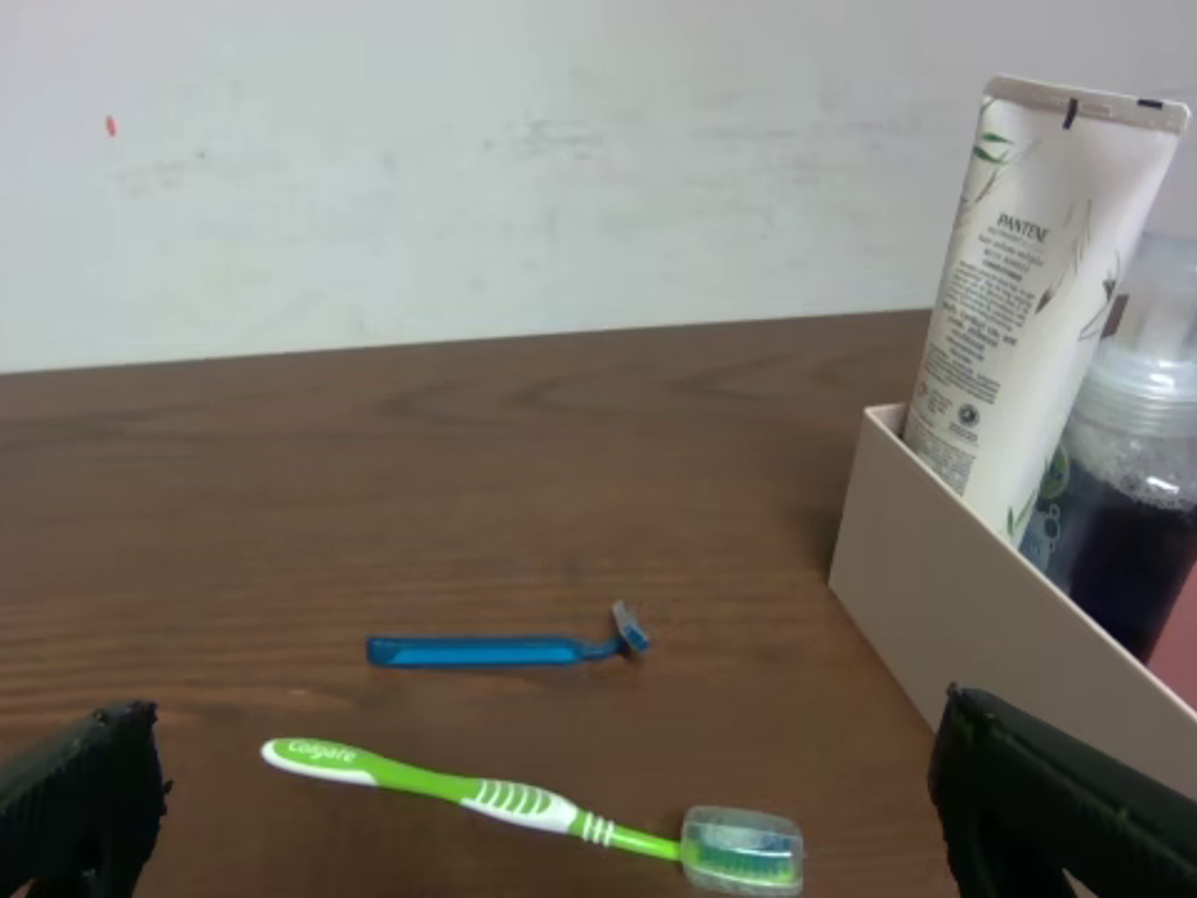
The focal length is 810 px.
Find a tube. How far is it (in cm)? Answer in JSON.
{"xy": [1076, 148], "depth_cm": 23.5}
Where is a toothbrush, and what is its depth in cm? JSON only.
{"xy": [736, 849], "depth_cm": 24.7}
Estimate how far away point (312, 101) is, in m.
0.516
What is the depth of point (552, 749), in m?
0.297
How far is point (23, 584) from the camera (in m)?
0.388
